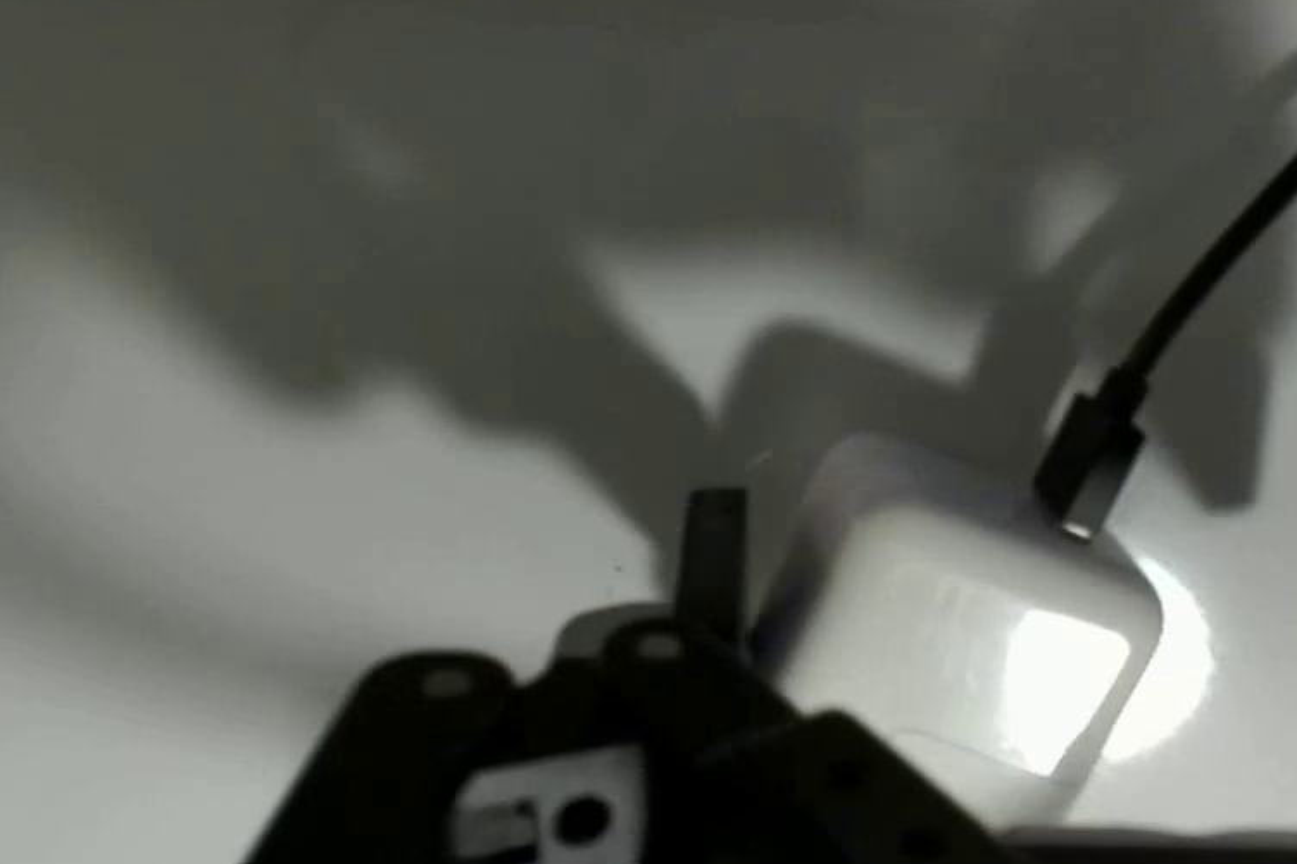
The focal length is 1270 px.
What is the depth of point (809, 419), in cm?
17.6
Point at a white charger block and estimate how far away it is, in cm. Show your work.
Location: (956, 625)
Endpoints: (795, 522), (1115, 720)
Size in the image = √((1115 - 795)² + (720 - 522)²) = 376 px
Actual size ≈ 4.7 cm
Distance from the camera = focal length · actual size / size in the image = 1270 · 4.7 / 376 = 15.9 cm
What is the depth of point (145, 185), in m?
0.159
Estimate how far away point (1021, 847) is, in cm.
9.4
